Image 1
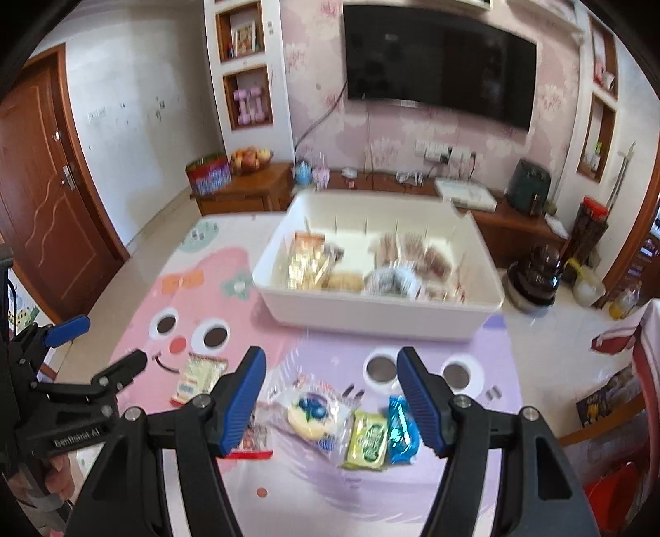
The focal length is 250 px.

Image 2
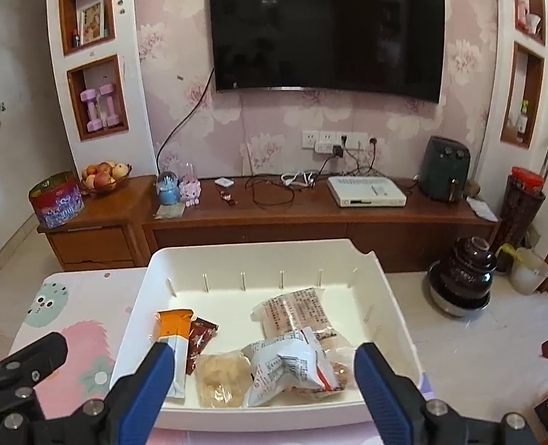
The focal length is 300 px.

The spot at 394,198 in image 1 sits 431 millimeters from the camera.
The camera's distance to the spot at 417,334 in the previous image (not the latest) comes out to 320 millimeters.
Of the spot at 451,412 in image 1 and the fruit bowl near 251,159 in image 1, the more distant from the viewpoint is the fruit bowl near 251,159 in image 1.
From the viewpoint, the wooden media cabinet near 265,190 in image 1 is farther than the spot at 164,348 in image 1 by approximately 783 millimeters.
